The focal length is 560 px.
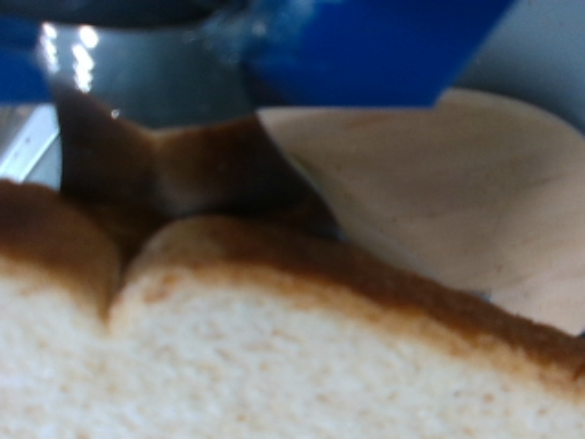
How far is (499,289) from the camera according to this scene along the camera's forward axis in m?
0.168

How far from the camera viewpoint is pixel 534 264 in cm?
16.4

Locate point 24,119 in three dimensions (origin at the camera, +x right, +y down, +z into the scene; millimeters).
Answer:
(-79, -28, 162)

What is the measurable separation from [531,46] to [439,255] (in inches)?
2.40

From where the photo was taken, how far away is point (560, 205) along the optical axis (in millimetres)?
154

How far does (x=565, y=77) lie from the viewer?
0.152m

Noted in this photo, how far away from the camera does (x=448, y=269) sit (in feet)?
0.538

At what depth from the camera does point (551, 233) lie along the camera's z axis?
0.519ft

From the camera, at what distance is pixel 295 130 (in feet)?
0.465

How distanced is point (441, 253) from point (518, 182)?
0.029 metres

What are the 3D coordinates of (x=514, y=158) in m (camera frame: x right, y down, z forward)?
(0.056, -0.015, 0.147)

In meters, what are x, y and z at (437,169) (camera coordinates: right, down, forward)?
(0.036, -0.013, 0.148)

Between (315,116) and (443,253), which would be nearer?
(315,116)

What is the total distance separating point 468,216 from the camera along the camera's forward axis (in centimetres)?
15.5

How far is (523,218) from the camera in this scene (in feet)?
0.511

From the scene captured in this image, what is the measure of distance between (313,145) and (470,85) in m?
0.047

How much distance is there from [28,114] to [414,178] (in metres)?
0.110

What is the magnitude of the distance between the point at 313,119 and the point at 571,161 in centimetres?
6.9

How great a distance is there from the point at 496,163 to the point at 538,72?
2.8 cm
